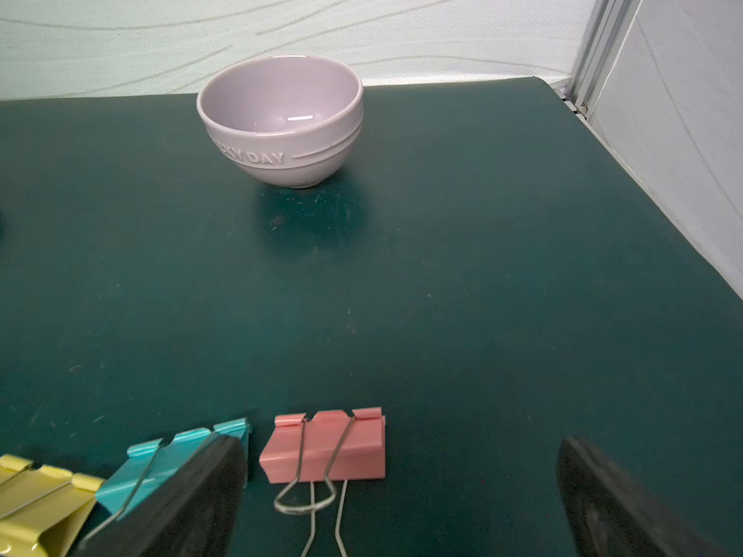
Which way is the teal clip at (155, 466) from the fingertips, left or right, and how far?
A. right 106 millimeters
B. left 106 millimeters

B

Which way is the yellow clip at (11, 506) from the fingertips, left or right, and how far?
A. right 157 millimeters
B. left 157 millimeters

B

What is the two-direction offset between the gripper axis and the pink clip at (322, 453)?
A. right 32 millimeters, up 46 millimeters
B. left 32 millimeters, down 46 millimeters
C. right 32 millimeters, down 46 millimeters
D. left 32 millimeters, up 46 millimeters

B

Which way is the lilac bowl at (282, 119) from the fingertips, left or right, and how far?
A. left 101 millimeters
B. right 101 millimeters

A

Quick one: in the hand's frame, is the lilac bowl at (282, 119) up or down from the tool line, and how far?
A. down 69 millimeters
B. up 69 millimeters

B

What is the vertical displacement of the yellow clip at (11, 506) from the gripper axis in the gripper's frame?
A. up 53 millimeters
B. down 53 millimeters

B

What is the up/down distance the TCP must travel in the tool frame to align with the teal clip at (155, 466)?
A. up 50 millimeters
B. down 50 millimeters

B

